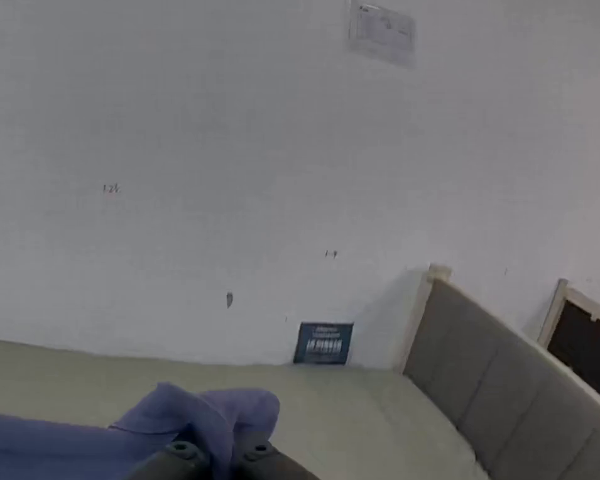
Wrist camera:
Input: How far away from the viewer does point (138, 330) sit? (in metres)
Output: About 0.927 metres.
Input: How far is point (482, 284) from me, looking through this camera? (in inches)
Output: About 48.9 inches.
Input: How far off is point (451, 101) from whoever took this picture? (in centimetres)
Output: About 102.0 centimetres.
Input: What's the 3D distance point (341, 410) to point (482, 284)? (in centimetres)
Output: About 74.3 centimetres.
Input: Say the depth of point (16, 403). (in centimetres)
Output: About 57.4 centimetres.
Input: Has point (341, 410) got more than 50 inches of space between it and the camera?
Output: No.
